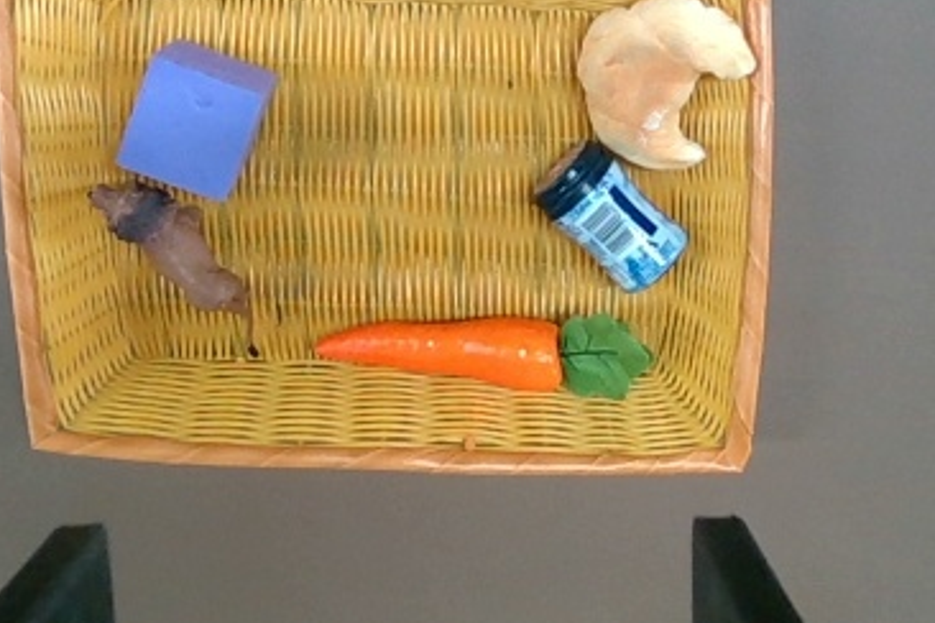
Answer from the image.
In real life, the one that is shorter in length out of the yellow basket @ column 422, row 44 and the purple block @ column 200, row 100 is the purple block.
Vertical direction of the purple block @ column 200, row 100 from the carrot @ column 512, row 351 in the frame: up
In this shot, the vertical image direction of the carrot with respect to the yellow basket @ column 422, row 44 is down.
